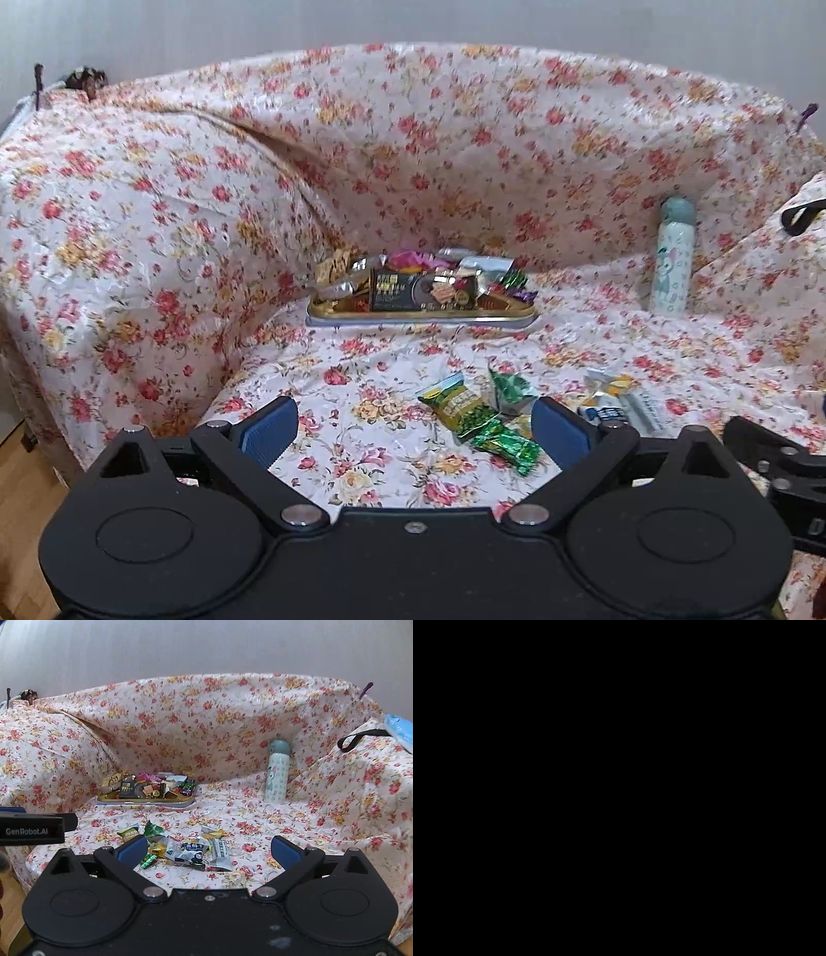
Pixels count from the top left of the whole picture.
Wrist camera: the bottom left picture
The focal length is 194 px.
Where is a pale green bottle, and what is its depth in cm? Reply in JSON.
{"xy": [277, 772], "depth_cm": 54.0}
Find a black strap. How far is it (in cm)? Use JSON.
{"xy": [352, 744], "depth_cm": 39.2}
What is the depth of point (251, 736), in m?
0.567
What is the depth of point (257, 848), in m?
0.359
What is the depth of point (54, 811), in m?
0.408
